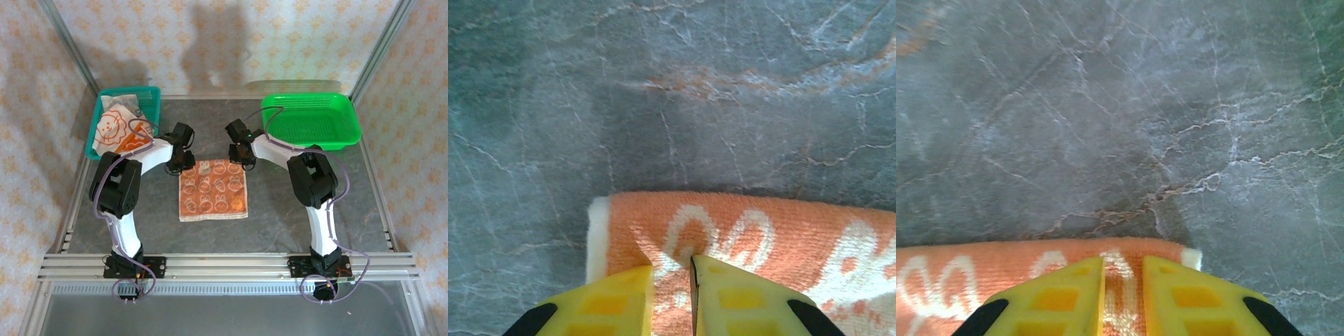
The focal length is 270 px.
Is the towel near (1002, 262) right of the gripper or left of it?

Confirmed: left.

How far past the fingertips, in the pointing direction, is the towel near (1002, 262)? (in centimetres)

Still 1.2 centimetres.

